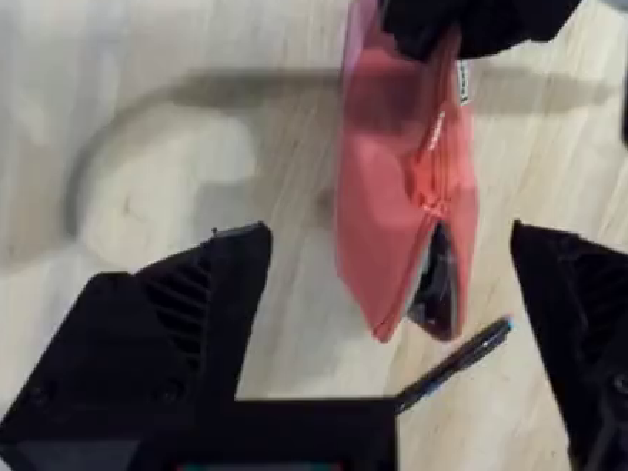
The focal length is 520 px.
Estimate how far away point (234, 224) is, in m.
0.364
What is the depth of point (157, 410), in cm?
10.4
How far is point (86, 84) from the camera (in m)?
0.322
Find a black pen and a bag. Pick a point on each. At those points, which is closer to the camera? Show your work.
Black pen: pixel (488, 340), depth ≈ 42.1 cm
Bag: pixel (406, 194), depth ≈ 30.2 cm
Compare the depths: 30.2 < 42.1
Answer: bag
